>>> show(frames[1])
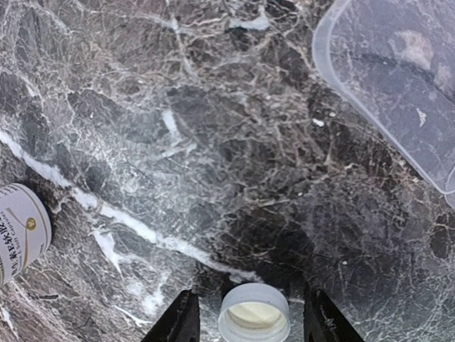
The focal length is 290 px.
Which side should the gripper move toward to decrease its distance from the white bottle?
Left.
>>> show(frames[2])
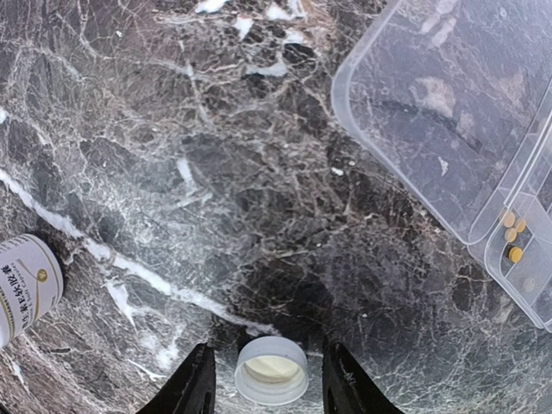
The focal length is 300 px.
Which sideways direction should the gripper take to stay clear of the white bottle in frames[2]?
Right.
